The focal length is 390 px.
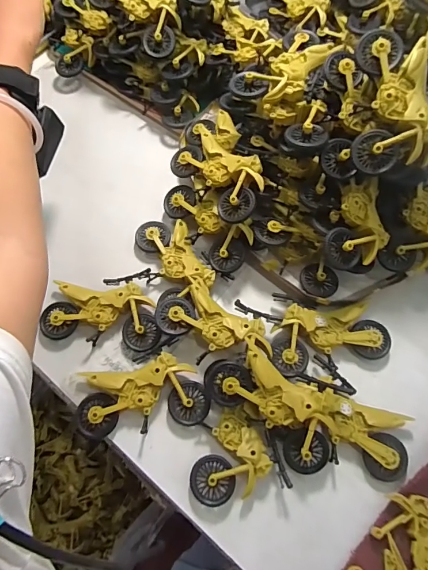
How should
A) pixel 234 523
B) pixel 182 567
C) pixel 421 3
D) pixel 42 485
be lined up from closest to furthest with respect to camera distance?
pixel 234 523
pixel 421 3
pixel 182 567
pixel 42 485

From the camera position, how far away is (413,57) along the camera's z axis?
0.317 metres

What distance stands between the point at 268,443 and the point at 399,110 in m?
0.303

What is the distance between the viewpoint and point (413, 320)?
409 mm

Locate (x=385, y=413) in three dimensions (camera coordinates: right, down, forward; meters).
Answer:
(0.154, 0.115, 0.360)

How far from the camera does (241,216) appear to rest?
1.238 ft

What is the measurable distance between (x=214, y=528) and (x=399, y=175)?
13.57 inches

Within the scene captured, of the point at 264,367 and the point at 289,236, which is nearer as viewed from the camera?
the point at 264,367

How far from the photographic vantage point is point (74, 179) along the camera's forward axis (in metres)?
0.450

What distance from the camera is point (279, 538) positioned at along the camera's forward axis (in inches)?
13.22

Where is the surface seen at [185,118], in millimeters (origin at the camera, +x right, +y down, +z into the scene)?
(-36, -205, 475)

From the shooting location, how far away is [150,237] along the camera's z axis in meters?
0.416

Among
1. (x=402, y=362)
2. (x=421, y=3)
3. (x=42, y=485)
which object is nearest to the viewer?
(x=402, y=362)

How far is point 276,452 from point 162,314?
15.8 centimetres

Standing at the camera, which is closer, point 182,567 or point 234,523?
point 234,523

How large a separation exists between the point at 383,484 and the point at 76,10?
629mm

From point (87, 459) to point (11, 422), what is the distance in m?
0.710

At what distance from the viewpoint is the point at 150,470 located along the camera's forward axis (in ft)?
1.164

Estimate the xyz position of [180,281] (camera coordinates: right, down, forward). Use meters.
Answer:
(-0.036, -0.004, 0.415)

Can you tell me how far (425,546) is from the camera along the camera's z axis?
12.77 inches

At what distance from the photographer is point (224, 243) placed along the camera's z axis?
1.297 ft

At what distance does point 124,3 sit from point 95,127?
139 millimetres

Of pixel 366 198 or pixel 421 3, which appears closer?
pixel 366 198
